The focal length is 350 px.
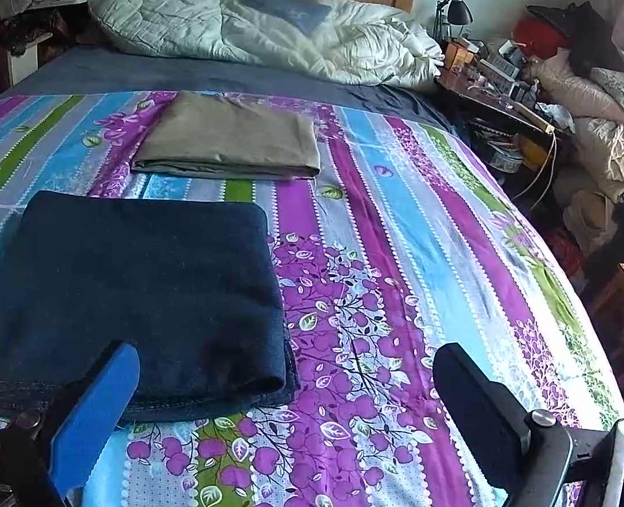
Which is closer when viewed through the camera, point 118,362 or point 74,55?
point 118,362

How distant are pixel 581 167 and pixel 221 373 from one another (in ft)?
5.317

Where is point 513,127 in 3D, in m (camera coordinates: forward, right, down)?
(1.245, 0.859, -0.522)

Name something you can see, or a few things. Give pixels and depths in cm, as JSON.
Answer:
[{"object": "bedspread", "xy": [405, 262], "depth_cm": 50.3}, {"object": "cluttered bedside table", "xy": [491, 74], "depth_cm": 140.7}]

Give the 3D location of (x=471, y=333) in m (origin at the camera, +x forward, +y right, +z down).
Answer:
(0.423, 0.211, 0.106)

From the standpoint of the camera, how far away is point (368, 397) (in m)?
0.334

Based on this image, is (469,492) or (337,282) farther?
(337,282)

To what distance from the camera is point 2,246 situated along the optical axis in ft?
1.112

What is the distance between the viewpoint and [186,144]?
0.561 m

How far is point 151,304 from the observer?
310 millimetres

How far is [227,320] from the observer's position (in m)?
0.315

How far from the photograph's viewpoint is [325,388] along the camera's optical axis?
0.335 meters

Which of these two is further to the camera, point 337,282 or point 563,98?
point 563,98

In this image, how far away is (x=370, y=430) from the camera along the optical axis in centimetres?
30.7

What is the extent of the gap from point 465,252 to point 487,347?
187mm

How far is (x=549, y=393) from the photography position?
0.361 m

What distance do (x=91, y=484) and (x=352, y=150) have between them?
736 mm

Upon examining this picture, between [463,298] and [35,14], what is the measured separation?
1.772 metres
